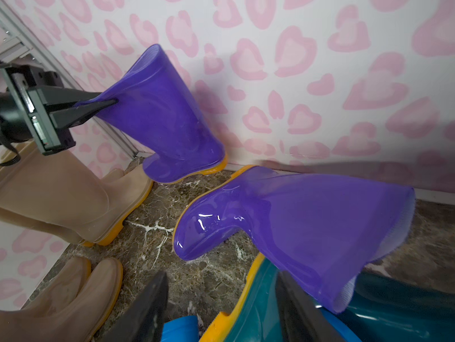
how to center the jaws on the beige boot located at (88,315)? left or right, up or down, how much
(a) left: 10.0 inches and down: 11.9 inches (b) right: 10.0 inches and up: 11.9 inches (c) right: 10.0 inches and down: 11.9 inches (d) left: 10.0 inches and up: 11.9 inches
a
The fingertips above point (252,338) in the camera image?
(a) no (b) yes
b
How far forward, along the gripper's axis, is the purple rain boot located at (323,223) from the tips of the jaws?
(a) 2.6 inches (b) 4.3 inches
b
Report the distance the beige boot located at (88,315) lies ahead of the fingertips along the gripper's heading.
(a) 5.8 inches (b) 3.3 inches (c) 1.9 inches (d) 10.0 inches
a
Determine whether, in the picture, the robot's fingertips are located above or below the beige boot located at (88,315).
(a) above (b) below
a
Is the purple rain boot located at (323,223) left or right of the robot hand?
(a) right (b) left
a
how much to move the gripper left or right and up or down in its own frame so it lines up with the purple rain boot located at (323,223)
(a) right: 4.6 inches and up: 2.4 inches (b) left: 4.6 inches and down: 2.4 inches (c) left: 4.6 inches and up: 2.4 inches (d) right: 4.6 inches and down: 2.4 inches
d
